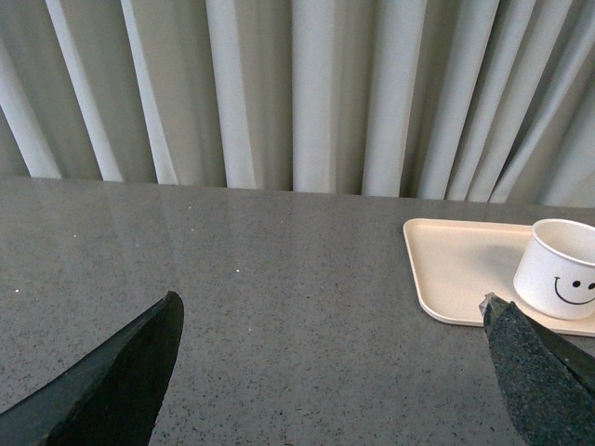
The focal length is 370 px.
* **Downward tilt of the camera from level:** 30°
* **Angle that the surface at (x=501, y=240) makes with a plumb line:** 89°
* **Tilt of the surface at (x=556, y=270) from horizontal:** 83°
